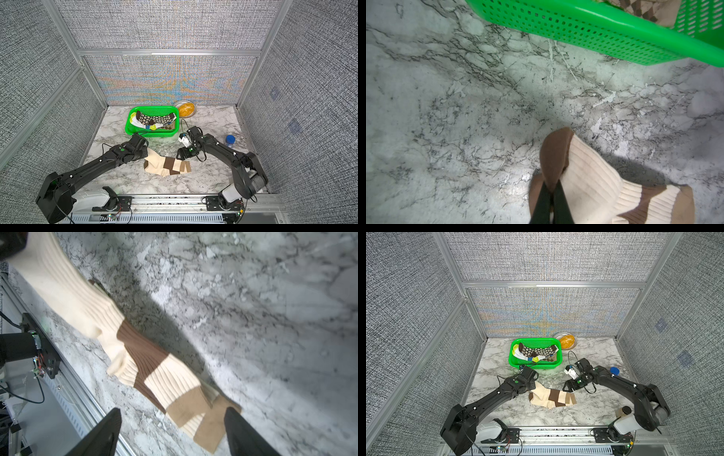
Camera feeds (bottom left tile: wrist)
What distance is the tan cuffs at 206,422 from the camera at (cm)? 16.2 cm
I want to know how far the surface at 144,351 is from the camera. I need it in cm. 16.4 cm
Let me know the depth of the surface at 320,370. I need it in cm. 12.1 cm
Would you say the surface at 98,429 or the surface at 241,306 is farther from the camera? the surface at 241,306
The surface at 224,284 — depth (cm)? 14.2 cm
the depth at the surface at 272,424 (cm)? 14.2 cm
Tell me how far it is between the tan cuffs at 206,422 and the surface at 320,370. I need it in cm. 11.8 cm
How far is the surface at 142,394 from me, looking through this camera (cm)? 21.2 cm
